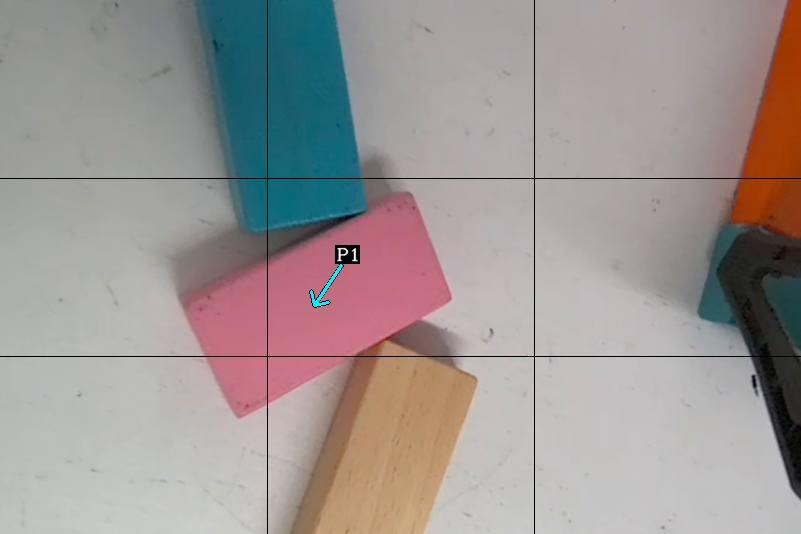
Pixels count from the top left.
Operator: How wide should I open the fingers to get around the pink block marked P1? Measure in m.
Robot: 0.028 metres.
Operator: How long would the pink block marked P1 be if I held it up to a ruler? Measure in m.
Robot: 0.058 metres.
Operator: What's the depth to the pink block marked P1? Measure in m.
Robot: 0.189 metres.
